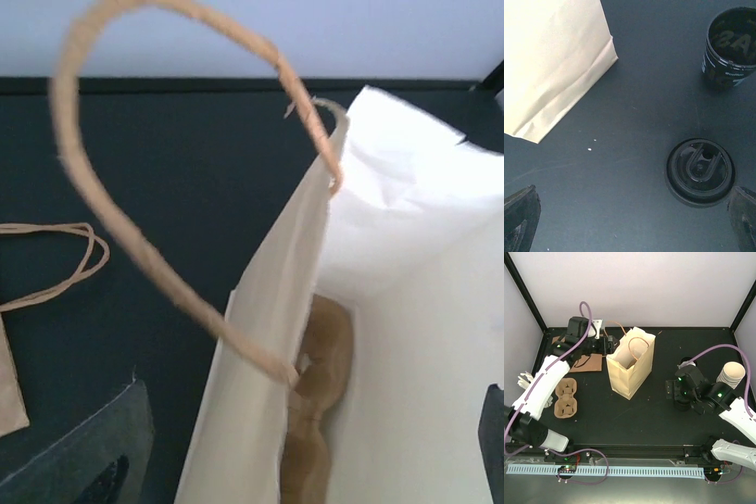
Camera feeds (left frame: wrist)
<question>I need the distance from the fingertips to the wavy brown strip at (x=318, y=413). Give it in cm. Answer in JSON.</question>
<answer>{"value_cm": 29.0}</answer>
